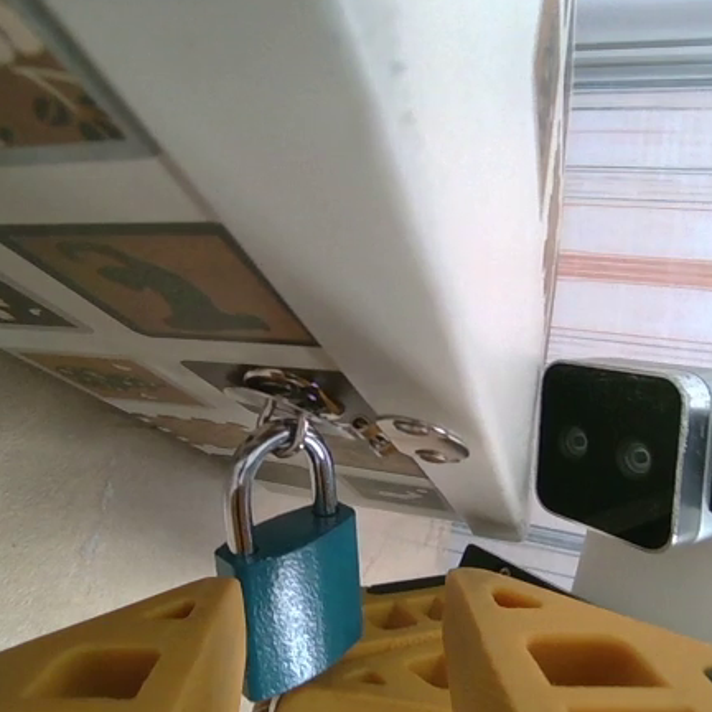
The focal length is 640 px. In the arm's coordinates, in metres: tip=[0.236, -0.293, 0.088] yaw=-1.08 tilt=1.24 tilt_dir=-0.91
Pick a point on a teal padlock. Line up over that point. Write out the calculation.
Teal padlock: at (290, 577)
Going straight down, the gripper lands at: (269, 585)
Offset right in the picture ≈ 0.003 m
Offset up in the picture ≈ -0.001 m
Picture right, in the arm's axes = (cos(yaw), sin(yaw)) = (cos(-1.08), sin(-1.08)) = (0.471, -0.882)
Picture up, in the arm's axes = (-sin(yaw), cos(yaw)) = (0.882, 0.471)
Move = offset right × picture right + offset up × picture up = 0.003 × (0.471, -0.882) + (-0.001) × (0.882, 0.471) = (0.001, -0.003) m
Goal = tip + move = (0.236, -0.293) + (0.001, -0.003) = (0.237, -0.296) m
Distance to move = √(0.001² + (-0.003)²) = 0.003 m
Lined up to begin with (within 0.02 m)? 0.003 < 0.02, so yes
